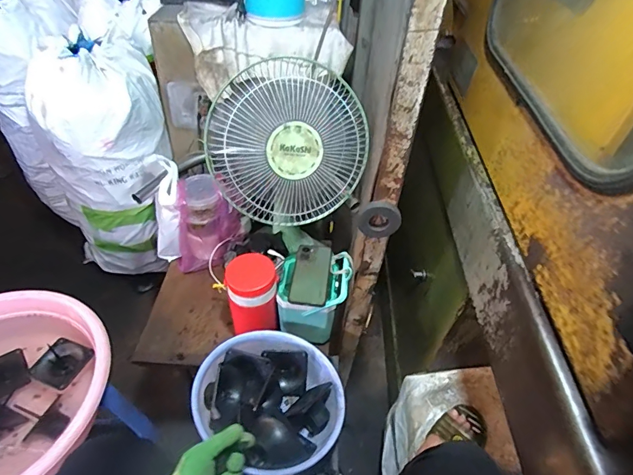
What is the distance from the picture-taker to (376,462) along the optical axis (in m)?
1.139

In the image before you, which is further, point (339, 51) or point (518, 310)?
point (339, 51)

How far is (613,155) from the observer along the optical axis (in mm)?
556

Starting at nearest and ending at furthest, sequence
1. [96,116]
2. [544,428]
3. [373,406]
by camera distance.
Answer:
[544,428] < [96,116] < [373,406]

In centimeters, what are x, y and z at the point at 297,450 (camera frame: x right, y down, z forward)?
(-3.2, 34.9, 65.7)

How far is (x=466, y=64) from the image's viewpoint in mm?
1058

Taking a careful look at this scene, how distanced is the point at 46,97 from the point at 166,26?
1.214 feet

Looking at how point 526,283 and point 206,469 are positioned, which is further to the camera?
point 526,283

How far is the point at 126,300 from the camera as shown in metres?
1.665

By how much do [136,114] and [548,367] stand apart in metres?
1.083

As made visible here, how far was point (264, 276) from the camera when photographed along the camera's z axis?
0.817 meters

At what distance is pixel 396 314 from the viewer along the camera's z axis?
130.5 centimetres

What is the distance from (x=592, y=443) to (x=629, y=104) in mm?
413

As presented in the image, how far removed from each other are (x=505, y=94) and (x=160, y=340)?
2.873 ft

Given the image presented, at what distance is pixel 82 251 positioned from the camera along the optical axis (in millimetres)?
1714

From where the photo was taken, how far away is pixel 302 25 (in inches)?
41.61

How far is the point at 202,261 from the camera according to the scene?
3.547 feet

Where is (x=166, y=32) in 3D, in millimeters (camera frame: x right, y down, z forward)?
(-374, -510, 991)

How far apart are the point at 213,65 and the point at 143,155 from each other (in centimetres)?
34.9

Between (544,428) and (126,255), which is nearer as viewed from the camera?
(544,428)

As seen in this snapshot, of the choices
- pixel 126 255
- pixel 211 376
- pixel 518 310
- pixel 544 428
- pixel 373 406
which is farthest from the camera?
pixel 126 255

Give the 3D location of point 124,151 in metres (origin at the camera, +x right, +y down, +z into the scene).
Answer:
(-0.543, -0.244, 1.120)

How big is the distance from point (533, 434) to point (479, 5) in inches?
46.18
